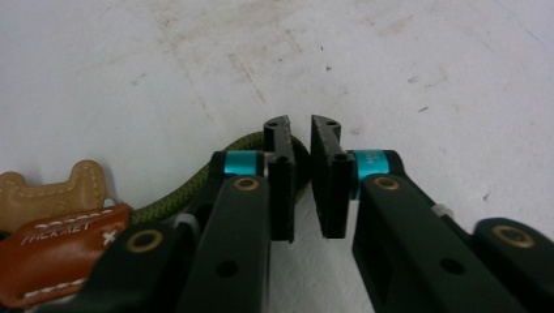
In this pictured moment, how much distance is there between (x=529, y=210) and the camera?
0.108 meters

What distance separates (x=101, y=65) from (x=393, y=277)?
5.31 inches

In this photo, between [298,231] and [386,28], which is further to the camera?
[386,28]

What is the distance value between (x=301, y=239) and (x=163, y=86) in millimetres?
84

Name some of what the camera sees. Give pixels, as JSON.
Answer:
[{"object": "olive cord", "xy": [190, 189]}]

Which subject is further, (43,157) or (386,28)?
(386,28)

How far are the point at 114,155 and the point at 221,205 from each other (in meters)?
0.068

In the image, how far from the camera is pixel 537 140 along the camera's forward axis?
11.9cm

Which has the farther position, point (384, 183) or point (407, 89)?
point (407, 89)

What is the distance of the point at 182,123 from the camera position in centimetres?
11.5

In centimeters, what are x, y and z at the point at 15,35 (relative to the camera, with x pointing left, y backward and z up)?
(11.6, -12.5, 5.3)

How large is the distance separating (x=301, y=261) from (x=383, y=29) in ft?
0.370

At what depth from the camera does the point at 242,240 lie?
0.053 m

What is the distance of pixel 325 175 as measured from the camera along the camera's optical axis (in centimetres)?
8.2

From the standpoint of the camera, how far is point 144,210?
3.51 inches

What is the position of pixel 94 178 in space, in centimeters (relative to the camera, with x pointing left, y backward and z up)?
(6.4, -9.9, -0.8)

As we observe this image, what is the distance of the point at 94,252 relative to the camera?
0.269 feet

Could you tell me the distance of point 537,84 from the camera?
12.9 cm
